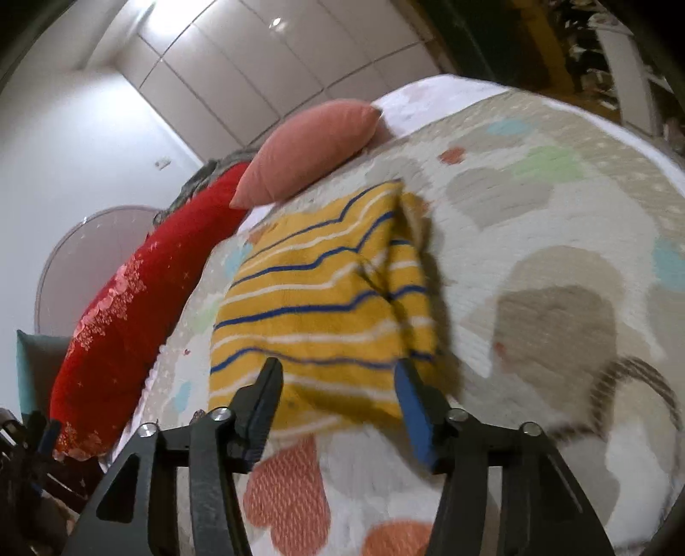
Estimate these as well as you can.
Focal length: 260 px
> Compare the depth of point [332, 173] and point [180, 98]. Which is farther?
point [180, 98]
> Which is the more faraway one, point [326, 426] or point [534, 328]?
point [326, 426]
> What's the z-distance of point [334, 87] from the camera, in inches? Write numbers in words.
sixty-one inches
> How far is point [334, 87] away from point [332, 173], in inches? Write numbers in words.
sixty-four inches
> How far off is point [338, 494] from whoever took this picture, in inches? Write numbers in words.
five inches
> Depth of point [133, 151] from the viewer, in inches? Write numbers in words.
fifty-four inches
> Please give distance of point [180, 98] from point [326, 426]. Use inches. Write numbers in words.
one hundred five inches
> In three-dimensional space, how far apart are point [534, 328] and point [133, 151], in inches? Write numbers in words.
ninety-six inches
